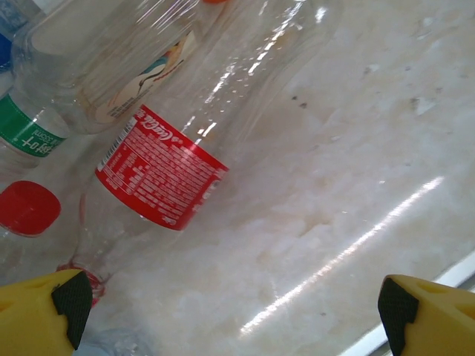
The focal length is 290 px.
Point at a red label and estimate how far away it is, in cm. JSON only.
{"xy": [159, 166], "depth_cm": 14.4}
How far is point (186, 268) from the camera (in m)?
0.207
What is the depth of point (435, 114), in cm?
19.9
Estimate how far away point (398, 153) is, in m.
0.201
